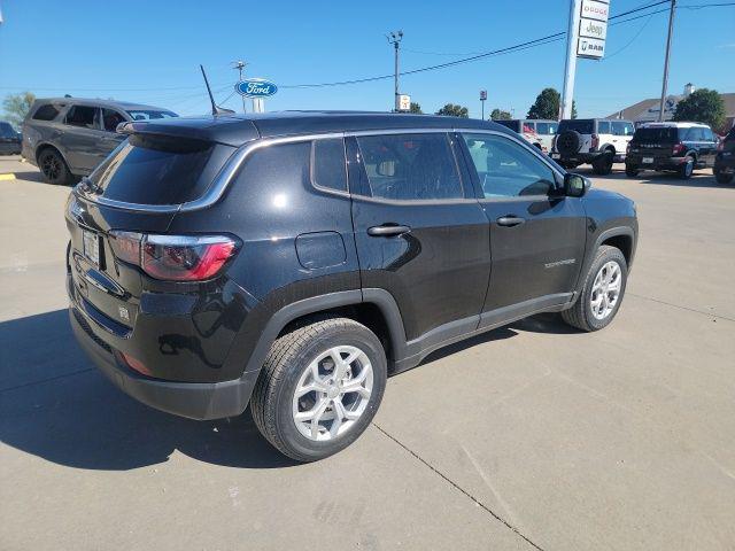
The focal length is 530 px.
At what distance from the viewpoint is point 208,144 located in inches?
96.9

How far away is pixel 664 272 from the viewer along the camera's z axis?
6449mm

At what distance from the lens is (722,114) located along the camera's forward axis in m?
57.6

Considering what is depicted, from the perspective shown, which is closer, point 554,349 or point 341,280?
point 341,280

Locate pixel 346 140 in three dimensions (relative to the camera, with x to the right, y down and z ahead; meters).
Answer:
(-0.11, -0.70, 2.78)

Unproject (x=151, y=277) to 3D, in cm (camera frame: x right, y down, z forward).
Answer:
(-93, 1, 229)

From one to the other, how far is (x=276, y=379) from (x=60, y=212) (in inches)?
350

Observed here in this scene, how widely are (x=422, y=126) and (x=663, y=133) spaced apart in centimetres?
1810

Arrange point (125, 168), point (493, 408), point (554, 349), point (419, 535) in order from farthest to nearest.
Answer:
point (554, 349) → point (493, 408) → point (125, 168) → point (419, 535)

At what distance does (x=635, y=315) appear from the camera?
499cm

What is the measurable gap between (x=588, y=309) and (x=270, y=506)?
3065 mm

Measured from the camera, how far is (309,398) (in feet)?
9.29

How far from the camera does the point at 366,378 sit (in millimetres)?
2914

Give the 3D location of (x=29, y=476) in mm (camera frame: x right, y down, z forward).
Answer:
(-1671, 996, 2643)

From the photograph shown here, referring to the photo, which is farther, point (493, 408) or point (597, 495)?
point (493, 408)

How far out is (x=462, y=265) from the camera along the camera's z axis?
3.21 meters

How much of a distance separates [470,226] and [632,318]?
8.39ft

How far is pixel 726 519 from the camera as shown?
2.40 m

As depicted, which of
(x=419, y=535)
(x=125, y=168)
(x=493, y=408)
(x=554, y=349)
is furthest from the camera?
(x=554, y=349)

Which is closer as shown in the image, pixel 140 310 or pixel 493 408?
pixel 140 310

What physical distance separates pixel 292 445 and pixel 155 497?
2.20 feet

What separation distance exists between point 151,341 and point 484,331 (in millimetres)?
2148

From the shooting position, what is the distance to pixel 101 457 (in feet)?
9.21
